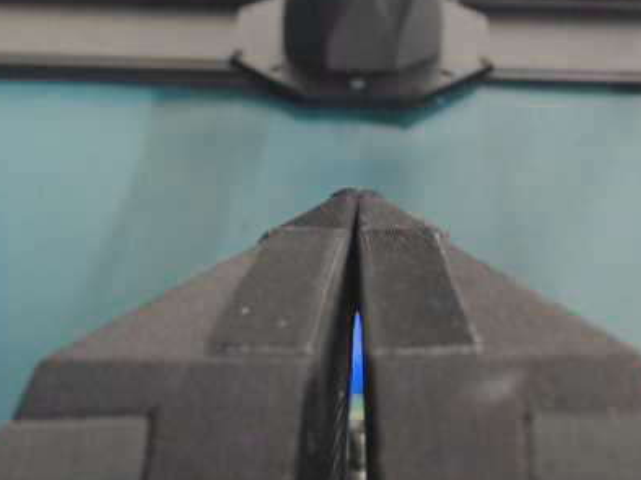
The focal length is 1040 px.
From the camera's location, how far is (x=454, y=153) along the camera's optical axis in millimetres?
714

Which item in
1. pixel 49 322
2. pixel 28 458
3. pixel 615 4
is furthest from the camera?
pixel 615 4

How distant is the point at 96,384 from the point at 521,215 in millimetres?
582

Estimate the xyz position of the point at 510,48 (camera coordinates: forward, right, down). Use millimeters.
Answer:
(854, 159, -161)

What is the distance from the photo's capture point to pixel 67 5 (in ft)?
3.09

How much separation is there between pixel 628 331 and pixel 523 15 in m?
0.43

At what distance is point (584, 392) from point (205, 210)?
58.8cm

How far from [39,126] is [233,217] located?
7.57 inches

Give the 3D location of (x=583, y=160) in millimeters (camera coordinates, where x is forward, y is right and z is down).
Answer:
(701, 180, -55)

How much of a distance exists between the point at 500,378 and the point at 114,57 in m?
0.78

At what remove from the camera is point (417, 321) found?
9.6 cm

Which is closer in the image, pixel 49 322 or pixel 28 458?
pixel 28 458

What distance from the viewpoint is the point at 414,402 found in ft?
0.27

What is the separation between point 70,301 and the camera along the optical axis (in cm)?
59.0

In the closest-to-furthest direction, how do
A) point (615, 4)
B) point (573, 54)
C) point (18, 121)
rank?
point (18, 121) → point (573, 54) → point (615, 4)

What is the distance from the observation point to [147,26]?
35.39 inches

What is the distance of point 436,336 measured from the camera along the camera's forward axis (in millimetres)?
92

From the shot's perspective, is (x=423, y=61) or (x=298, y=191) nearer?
(x=298, y=191)

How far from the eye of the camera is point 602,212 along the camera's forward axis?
2.129 feet

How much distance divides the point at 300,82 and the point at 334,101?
0.101 feet

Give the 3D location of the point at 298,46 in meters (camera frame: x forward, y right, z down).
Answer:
(0.777, -0.017, -0.146)

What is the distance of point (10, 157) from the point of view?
722 mm

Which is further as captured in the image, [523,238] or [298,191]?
[298,191]
